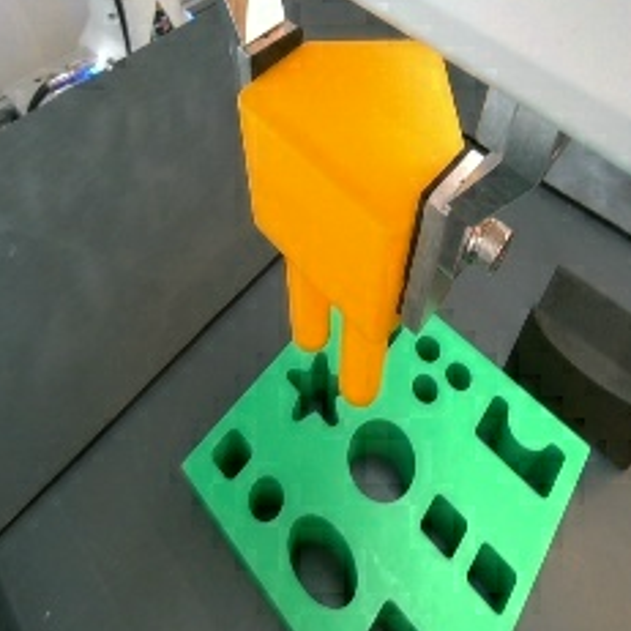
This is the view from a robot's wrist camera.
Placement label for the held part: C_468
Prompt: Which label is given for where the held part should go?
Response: C_468

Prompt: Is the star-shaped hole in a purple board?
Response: No, the board with the star-shaped hole is green.

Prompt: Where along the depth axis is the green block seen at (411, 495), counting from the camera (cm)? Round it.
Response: 32cm

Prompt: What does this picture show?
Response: A gripper holds an orange piece with rounded prongs above a green board with holes of various shapes, on a dark grey surface.

